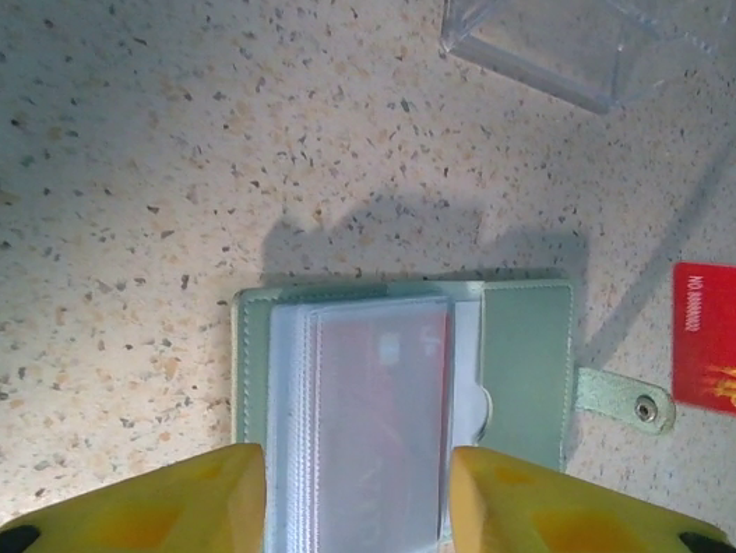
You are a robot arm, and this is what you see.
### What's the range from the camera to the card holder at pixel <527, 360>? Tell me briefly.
Looks like 229 millimeters.

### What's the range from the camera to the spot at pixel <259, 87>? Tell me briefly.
Looks like 160 millimeters.

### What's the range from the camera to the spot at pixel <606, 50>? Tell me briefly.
Looks like 252 millimeters.

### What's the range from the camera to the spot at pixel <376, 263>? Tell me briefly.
Looks like 190 millimeters.

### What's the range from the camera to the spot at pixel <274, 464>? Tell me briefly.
Looks like 163 millimeters.

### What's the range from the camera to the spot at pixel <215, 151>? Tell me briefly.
Looks like 154 millimeters.

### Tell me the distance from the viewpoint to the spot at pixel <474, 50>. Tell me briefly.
It's about 207 millimeters away.

